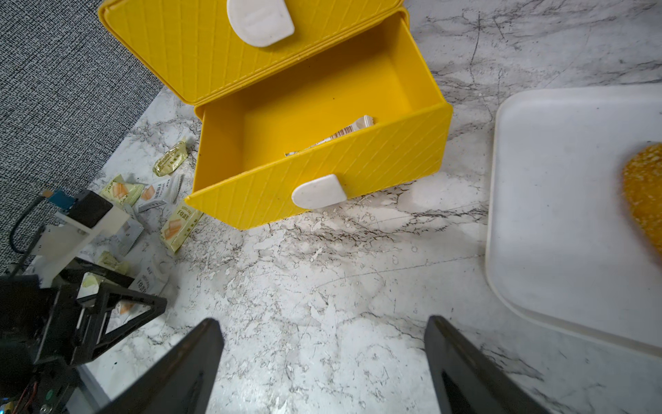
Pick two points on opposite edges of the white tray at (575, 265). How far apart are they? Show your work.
Real size ≈ 22.4 cm
Opposite edges: (574, 88), (574, 334)
Size in pixels = 334 − 88 = 246 px
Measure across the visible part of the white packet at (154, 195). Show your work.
Real size ≈ 9.3 cm
Opposite edges: (135, 203), (180, 185)
Size in pixels = √((180 − 135)² + (203 − 185)²) = 48 px
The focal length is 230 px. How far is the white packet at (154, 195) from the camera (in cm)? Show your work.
Depth = focal length × real size ÷ size in pixels = 230 × 9.3 ÷ 48 = 44.6 cm
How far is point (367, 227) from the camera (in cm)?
26.6
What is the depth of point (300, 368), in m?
0.227
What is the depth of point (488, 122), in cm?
26.9
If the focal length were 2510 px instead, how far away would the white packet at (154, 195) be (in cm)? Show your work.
Depth = focal length × real size ÷ size in pixels = 2510 × 9.3 ÷ 48 = 486.3 cm
